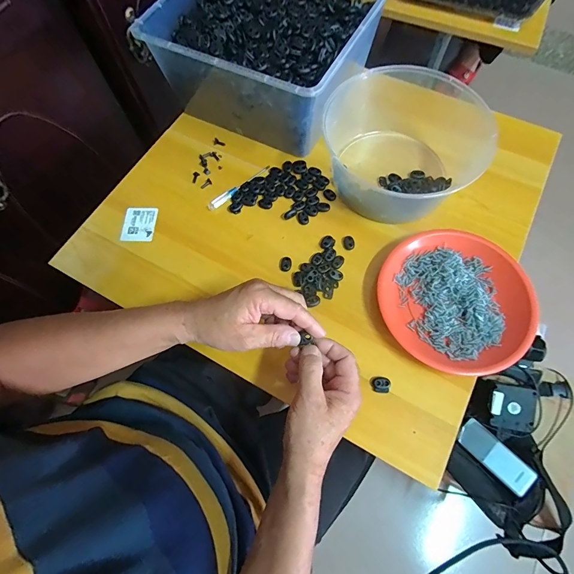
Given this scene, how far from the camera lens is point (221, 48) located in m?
0.510

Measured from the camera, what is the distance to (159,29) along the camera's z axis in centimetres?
52.6

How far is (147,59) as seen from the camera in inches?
24.41

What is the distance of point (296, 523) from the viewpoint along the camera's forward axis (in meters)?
0.315

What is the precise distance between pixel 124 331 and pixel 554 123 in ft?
6.611

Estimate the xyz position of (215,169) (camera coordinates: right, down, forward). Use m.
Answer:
(-0.118, -0.193, 0.565)

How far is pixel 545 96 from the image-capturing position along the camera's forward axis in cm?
153.4

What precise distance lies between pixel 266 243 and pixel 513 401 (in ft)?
1.743

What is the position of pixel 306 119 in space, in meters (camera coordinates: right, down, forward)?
(0.028, -0.239, 0.488)

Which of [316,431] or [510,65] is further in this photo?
[510,65]

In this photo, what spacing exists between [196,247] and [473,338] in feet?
1.324

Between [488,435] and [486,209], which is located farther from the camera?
[488,435]

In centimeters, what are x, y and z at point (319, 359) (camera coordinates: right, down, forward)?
(3.4, 7.7, 36.2)

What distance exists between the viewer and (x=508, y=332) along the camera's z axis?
43.5cm

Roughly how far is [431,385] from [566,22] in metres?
1.973

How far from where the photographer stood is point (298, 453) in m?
0.326

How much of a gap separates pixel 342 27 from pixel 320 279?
39.7 centimetres

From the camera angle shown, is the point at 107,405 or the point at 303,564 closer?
the point at 303,564

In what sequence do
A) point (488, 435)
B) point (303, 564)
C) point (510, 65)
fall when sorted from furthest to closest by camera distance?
point (510, 65) → point (488, 435) → point (303, 564)

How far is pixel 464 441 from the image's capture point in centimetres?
61.4

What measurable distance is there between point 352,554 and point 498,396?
55.4cm

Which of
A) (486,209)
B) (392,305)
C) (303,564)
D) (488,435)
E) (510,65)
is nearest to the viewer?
(303,564)

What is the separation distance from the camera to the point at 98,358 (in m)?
0.360
